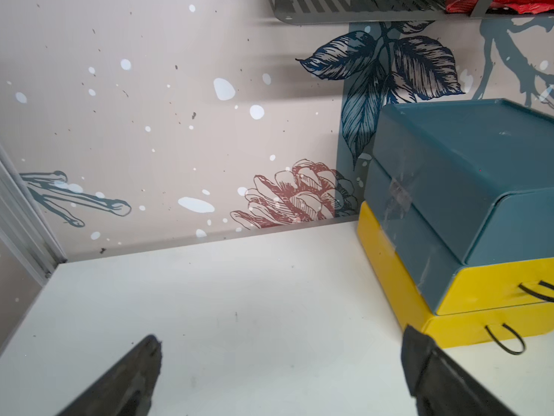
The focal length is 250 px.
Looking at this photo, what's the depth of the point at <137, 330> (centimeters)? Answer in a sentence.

From the viewpoint of this photo, the point at <137, 330> is 35 cm away.

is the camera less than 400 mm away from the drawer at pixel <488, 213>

Yes.

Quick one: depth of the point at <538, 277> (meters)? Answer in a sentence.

The estimated depth of the point at <538, 277> from the camera is 0.24 m.

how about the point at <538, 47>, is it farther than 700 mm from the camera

No.

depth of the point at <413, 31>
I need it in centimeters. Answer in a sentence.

The camera is separated from the point at <413, 31> by 38 cm.

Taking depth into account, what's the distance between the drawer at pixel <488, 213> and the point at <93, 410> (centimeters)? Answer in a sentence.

The direct distance between the drawer at pixel <488, 213> and the point at <93, 410> works out to 24 cm.

